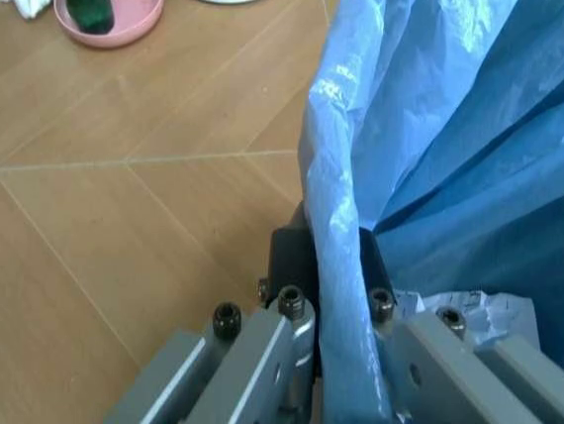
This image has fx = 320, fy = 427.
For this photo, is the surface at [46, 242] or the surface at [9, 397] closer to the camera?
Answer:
The surface at [9, 397].
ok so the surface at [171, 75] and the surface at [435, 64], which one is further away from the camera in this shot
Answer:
The surface at [171, 75].
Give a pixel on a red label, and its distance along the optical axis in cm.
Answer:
The camera can't see the red label from here.
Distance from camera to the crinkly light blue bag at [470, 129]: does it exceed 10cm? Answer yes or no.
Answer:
Yes.
